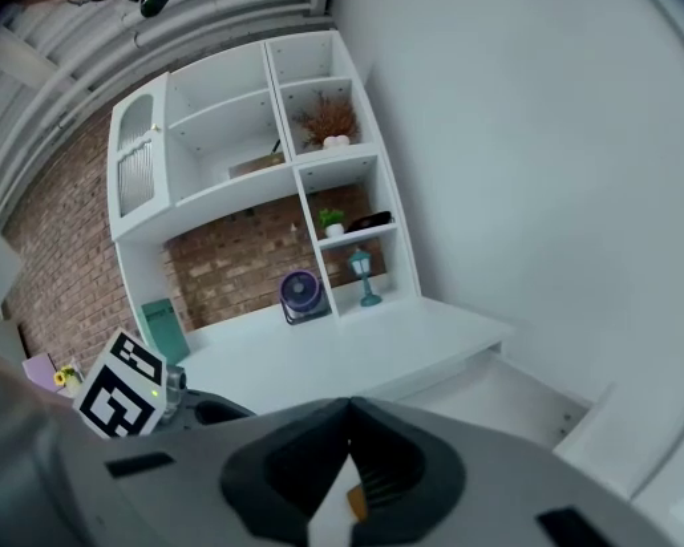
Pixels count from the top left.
the spot at pixel (494,161)/the spot at pixel (377,231) closer to camera: The spot at pixel (494,161)
sensor-to-spot at pixel (415,153) distance: 68.2 cm
estimated depth of the spot at pixel (230,182): 55.1 cm
point-to-point distance the spot at pixel (166,248)–the spot at pixel (492,331): 123.7 cm
distance camera to the spot at pixel (433,169): 61.3 cm
the spot at pixel (166,248) distance from viewpoint: 79.6 cm
